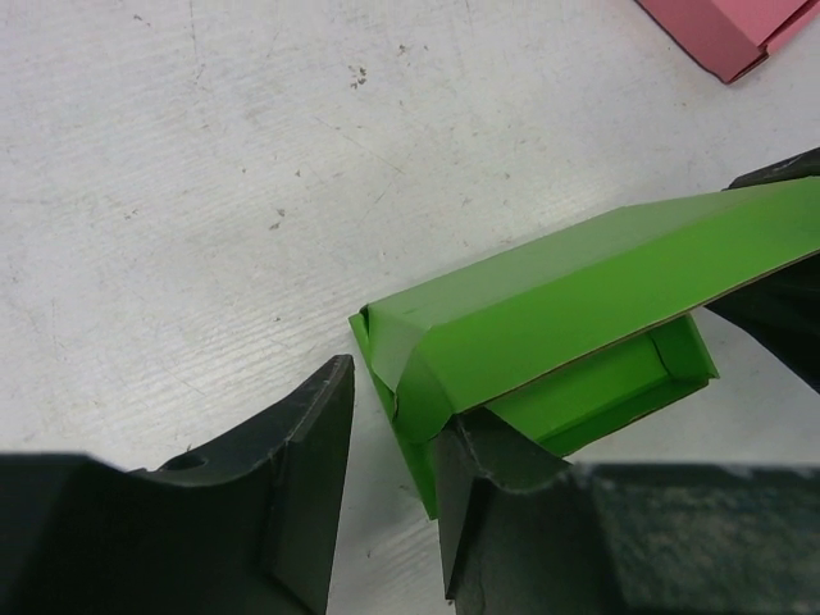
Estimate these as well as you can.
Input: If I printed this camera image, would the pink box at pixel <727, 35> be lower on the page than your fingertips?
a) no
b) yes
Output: a
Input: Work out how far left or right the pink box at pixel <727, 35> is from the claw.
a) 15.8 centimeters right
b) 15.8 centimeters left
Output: a
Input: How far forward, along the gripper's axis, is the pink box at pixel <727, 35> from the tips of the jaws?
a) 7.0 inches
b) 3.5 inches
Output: a
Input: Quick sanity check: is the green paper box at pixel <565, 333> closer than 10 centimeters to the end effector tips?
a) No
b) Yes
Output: b
